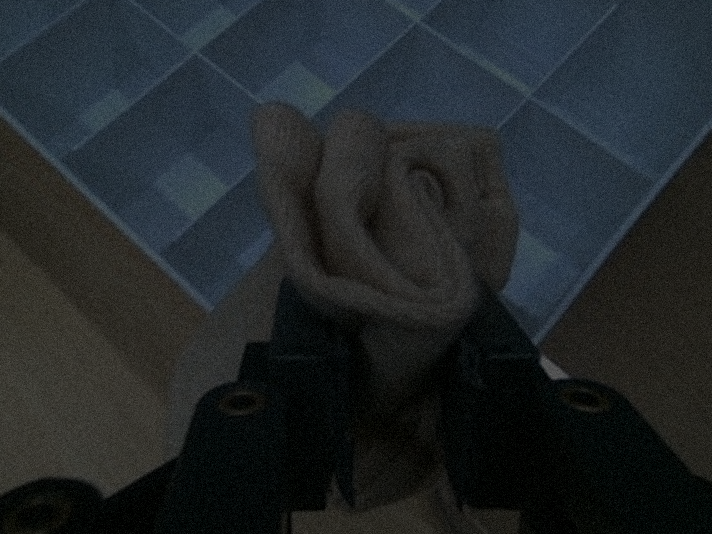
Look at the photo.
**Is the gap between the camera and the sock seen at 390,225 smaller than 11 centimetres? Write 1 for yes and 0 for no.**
1

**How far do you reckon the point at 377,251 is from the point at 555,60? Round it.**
27 centimetres

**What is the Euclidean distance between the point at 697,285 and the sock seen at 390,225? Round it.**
25 centimetres

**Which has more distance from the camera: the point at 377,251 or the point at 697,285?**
the point at 697,285

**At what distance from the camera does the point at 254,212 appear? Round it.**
25 centimetres

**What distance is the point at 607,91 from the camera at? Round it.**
30 centimetres

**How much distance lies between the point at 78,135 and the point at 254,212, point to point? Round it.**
12 centimetres

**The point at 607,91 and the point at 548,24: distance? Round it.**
5 centimetres

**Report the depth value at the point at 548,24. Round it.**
30 centimetres

